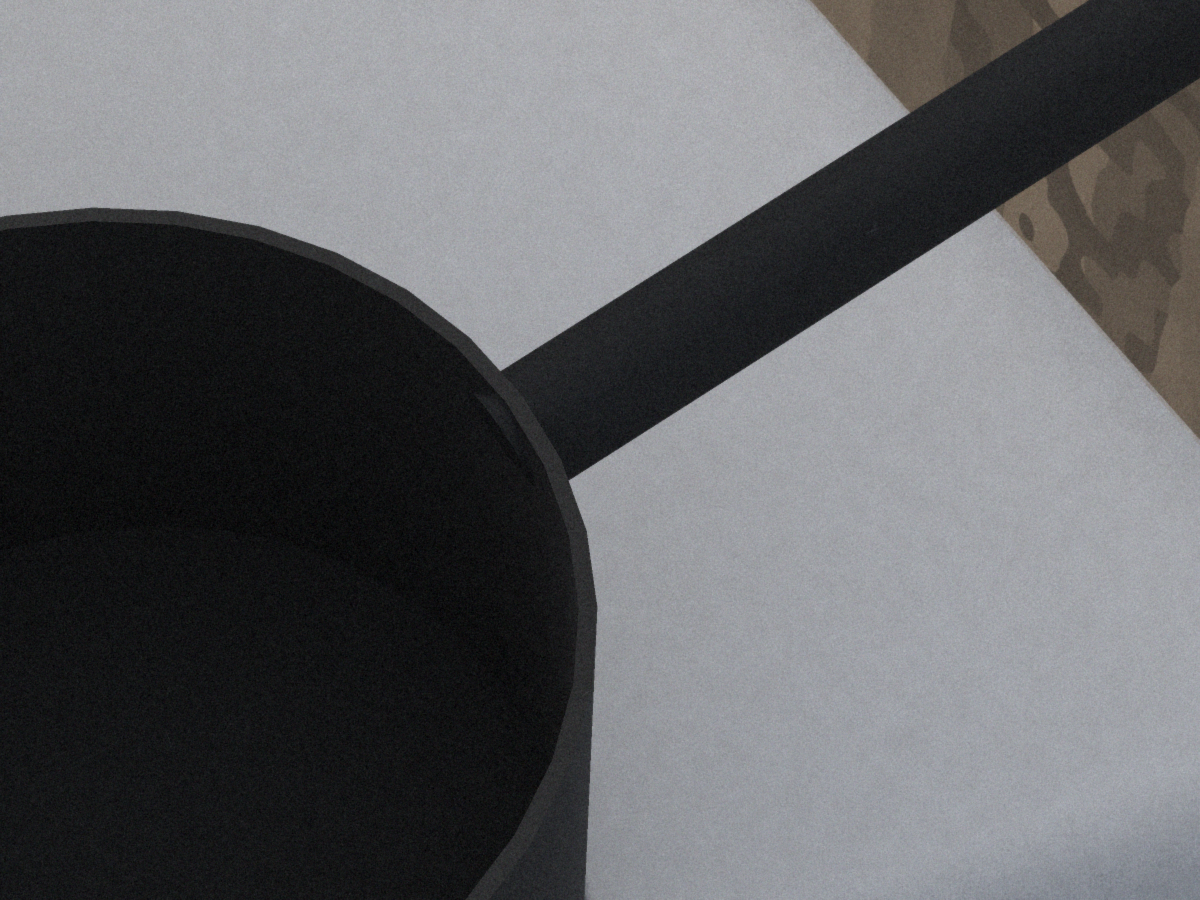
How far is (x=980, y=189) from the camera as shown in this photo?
61.1 centimetres

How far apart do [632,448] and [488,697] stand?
2.60 inches

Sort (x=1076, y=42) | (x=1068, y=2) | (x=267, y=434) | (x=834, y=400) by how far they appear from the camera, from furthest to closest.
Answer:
(x=1068, y=2), (x=834, y=400), (x=267, y=434), (x=1076, y=42)

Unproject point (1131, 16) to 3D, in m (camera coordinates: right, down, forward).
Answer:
(0.091, -0.075, 0.615)

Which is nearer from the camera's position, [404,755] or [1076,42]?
[1076,42]

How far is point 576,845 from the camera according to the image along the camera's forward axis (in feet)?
1.944

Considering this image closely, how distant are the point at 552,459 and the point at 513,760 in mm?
91

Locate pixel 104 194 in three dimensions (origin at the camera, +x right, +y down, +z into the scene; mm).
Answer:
(-103, -53, 745)

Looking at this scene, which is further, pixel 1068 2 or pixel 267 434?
pixel 1068 2

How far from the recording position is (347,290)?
2.020ft

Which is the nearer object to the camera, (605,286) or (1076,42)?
(1076,42)

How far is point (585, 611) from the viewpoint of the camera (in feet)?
1.880

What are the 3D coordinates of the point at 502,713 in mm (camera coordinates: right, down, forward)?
(-18, 49, 668)

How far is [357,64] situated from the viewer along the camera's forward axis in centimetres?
76.6

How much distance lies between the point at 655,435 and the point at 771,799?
0.279 feet

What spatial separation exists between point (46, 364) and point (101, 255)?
1.26 inches

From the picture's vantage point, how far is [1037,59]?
614mm

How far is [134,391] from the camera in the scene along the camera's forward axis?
65.8 centimetres

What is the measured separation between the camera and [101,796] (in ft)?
2.158

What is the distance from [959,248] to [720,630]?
4.16 inches

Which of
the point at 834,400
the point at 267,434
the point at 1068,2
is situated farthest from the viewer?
the point at 1068,2

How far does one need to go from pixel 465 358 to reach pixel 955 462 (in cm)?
14.0

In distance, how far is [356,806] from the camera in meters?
0.656
